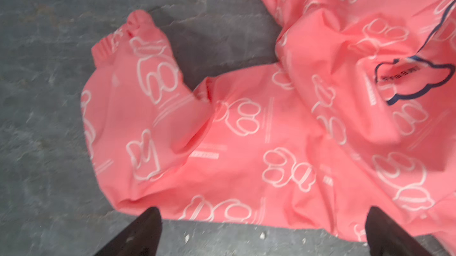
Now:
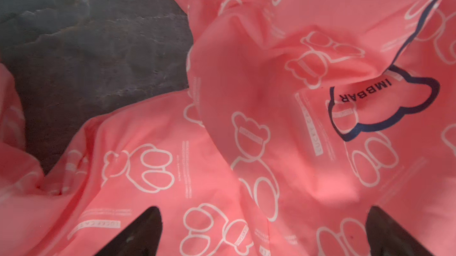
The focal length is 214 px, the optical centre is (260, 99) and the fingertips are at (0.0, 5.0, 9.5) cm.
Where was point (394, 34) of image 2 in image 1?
[428, 22]
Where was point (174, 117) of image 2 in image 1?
[264, 80]
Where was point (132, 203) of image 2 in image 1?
[228, 141]
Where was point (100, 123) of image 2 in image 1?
[214, 81]
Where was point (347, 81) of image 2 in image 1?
[393, 58]
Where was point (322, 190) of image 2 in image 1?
[374, 133]
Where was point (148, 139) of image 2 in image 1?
[244, 94]
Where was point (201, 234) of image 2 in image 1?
[278, 167]
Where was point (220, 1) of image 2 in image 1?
[304, 4]
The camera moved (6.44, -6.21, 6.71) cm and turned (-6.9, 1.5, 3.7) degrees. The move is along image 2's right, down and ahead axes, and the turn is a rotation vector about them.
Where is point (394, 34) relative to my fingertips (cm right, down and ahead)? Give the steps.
Match in image 1: (428, 22)
Lens distortion: small, but non-square pixels can throw off triangulation
Depth by eye ≈ 10.8 cm
Right of the camera ≈ 6.8 cm
Down from the camera ≈ -3.1 cm
From the fingertips = (right, down, depth) − fingertips = (6.8, -3.1, 10.8) − (0.0, 5.0, 9.5) = (6.8, -8.1, 1.3) cm
Between the fingers? no
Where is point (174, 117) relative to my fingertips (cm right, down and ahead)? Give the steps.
Match in image 1: (264, 80)
Lens distortion: small
Corrected for the turn = (264, 80) rotated by (6.9, -1.5, -3.7) degrees = (256, 54)
Disparity in x = 256 − 174 = 82 px
Pixels from centre = 256 − 260 = -4 px
Depth = (focal length × move right − pixels from centre × move ahead) ÷ disparity = (214 × 6.44 − (-4) × 6.71) ÷ 82 = (1378.16 − (-26.84)) ÷ 82 = 1405 ÷ 82 = 17.1 cm
Right of the camera = (x − centre x) × depth ÷ focal length = (174 − 260) × 17.1 ÷ 214 = -6.9 cm
Down from the camera = (y − centre y) × depth ÷ focal length = (117 − 99) × 17.1 ÷ 214 = 1.4 cm
From the fingertips = (right, down, depth) − fingertips = (-6.9, 1.4, 17.1) − (0.0, 5.0, 9.5) = (-6.9, -3.6, 7.6) cm
Between the fingers? no
